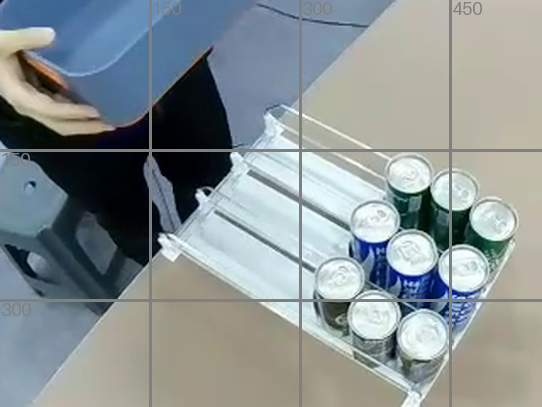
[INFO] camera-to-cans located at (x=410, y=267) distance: 23.2 inches
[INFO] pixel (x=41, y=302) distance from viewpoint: 71.2 inches
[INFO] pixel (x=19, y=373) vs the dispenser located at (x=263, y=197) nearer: the dispenser located at (x=263, y=197)
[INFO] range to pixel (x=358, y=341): 23.7 inches
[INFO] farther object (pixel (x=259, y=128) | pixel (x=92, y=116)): pixel (x=259, y=128)
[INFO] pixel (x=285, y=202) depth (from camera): 31.7 inches
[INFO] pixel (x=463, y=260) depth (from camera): 22.9 inches
